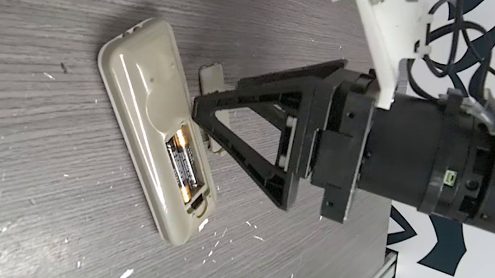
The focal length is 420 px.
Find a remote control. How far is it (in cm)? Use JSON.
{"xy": [154, 134], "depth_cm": 23.3}
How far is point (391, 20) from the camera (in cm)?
21.8
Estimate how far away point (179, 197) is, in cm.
25.3
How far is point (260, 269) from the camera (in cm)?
38.9
